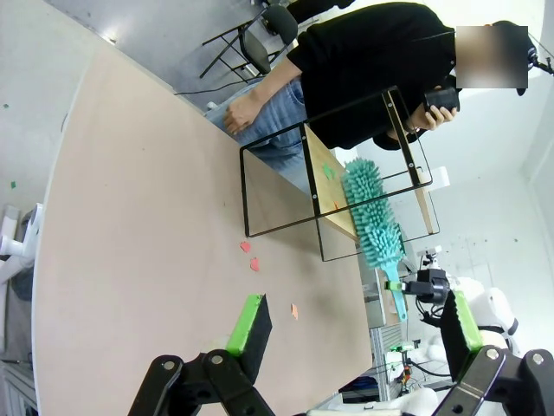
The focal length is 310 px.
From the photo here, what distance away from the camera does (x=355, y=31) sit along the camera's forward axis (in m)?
0.78

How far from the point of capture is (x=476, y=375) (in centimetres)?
6.9

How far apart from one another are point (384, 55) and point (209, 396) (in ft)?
3.12

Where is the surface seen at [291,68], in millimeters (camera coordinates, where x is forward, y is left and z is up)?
(875, -64, 441)

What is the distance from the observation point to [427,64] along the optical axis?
2.554 feet

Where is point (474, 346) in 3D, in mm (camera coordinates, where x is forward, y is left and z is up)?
(83, -68, -44)

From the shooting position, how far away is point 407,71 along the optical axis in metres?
0.80

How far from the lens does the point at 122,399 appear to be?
0.35 meters

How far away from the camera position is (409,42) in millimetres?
766

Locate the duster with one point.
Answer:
(375, 220)

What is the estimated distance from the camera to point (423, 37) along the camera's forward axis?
0.75 m

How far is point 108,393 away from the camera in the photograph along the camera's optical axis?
1.091 ft

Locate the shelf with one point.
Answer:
[331,192]
